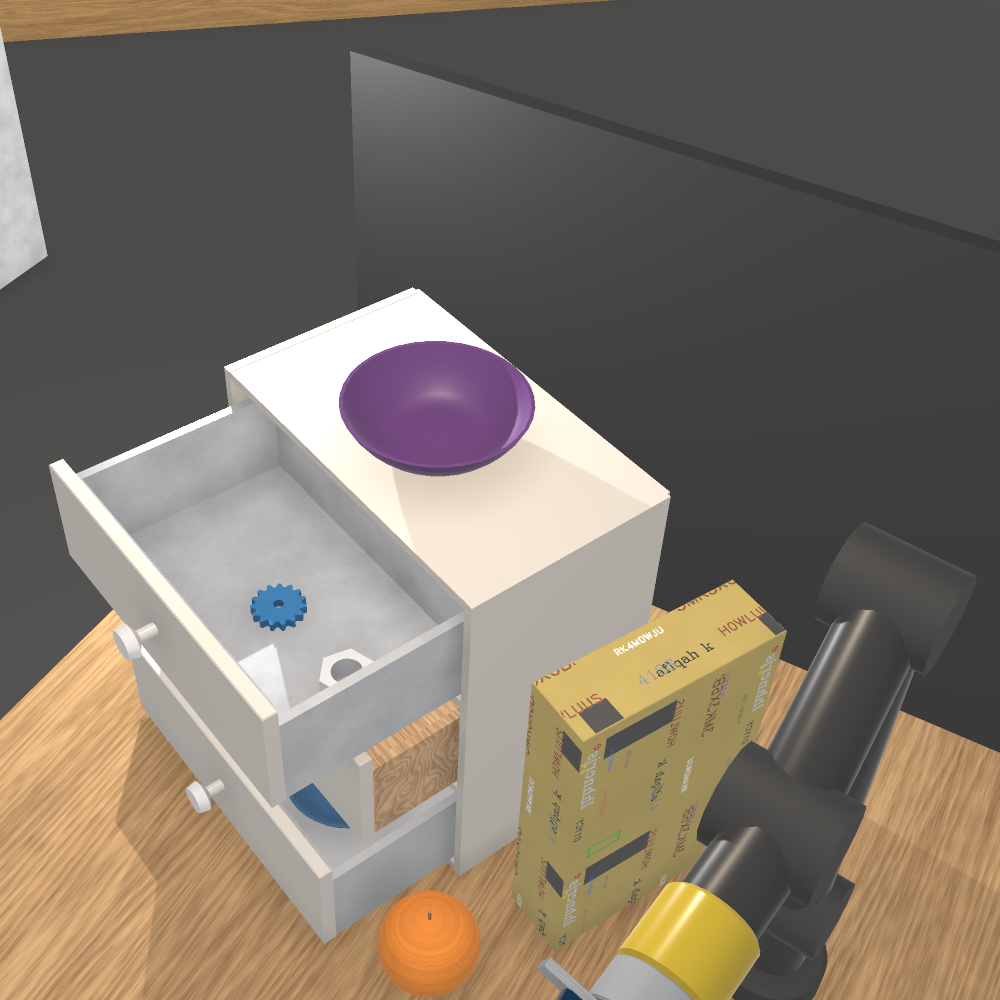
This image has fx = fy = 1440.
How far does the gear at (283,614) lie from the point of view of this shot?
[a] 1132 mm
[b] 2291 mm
a
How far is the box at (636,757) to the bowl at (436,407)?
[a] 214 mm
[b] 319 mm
b
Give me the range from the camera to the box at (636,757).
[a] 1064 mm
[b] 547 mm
a
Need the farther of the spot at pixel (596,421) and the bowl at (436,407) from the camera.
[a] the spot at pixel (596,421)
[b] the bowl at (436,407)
a
